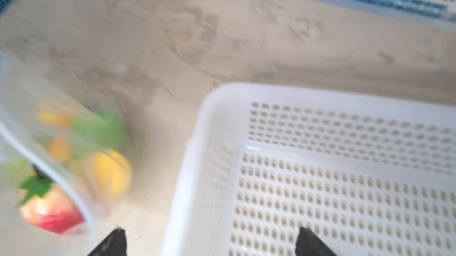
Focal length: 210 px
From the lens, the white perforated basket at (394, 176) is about 257 millimeters away.
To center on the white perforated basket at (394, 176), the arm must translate right.
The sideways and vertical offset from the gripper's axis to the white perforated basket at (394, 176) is 224 millimeters right and 82 millimeters down.
